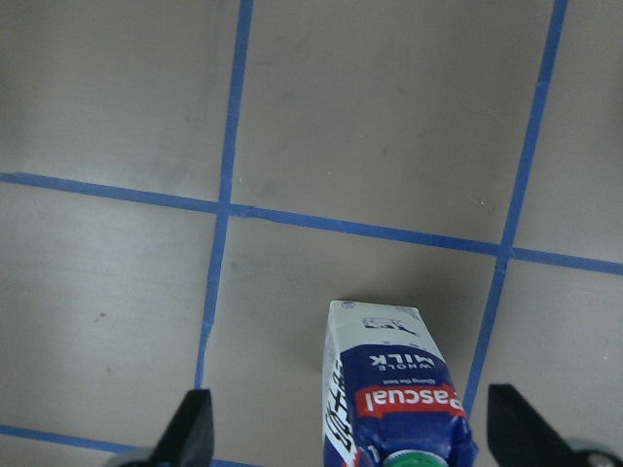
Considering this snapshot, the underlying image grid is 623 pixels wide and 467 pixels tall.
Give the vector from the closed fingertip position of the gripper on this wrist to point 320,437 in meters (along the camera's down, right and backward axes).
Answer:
(0.130, -0.008, -0.254)

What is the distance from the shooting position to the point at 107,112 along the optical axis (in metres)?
0.365

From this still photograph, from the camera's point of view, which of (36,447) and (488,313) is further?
(36,447)

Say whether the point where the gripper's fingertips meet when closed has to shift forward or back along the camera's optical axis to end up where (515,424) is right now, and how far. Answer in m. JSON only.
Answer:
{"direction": "back", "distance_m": 0.034}

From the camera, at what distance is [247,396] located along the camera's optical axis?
16.02 inches

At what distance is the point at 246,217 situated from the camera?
378 mm

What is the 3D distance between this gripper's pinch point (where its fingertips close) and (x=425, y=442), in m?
0.077

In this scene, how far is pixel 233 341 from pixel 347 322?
120 millimetres

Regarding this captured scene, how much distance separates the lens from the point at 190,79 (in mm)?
359

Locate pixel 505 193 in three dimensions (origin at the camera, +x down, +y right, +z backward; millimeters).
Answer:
(-31, 155, -370)

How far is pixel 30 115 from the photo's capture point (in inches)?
14.43

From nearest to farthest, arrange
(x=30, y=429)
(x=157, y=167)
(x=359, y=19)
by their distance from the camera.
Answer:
(x=359, y=19) → (x=157, y=167) → (x=30, y=429)

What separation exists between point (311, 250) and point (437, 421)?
193 mm

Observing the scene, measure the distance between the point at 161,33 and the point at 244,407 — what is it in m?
0.326

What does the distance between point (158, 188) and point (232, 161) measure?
66 millimetres

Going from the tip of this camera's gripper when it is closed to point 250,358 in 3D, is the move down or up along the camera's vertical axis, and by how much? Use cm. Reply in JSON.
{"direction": "down", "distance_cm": 5.4}

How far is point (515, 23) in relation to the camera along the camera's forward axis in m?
0.346

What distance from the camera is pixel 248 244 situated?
0.382 meters

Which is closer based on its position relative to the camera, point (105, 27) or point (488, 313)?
point (105, 27)

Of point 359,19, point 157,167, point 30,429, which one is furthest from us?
point 30,429

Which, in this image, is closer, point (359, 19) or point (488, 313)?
point (359, 19)

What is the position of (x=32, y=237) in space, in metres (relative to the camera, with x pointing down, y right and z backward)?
(0.006, -0.244, -0.385)

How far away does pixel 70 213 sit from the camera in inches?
14.98

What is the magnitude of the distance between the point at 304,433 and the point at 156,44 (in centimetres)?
35.7

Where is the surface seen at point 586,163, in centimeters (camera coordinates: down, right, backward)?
(-5.4, 21.9, -36.4)

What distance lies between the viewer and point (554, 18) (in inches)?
13.58

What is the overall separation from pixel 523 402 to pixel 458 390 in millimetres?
294
